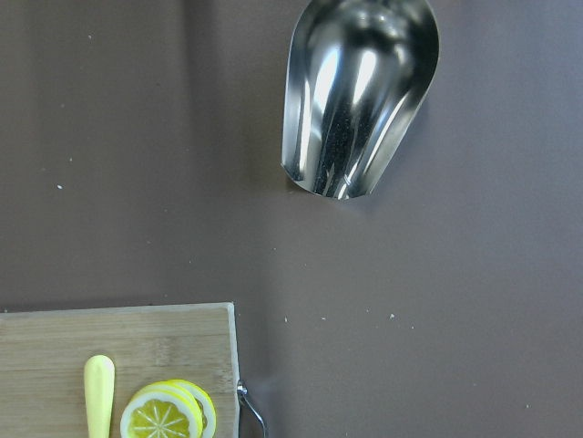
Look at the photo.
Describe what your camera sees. A shiny metal scoop lies on a dark brownish-grey surface, with a wooden board at the lower left holding lemon slices and something with a pale yellow handle.
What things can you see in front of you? Metal scoop, wooden board, lemon slices, pale yellow handle, metal loop, dark surface
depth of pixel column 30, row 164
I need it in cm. 33.4
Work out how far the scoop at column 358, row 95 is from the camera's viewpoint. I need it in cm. 29.1
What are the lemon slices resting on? The lemon slices are on the wooden board.
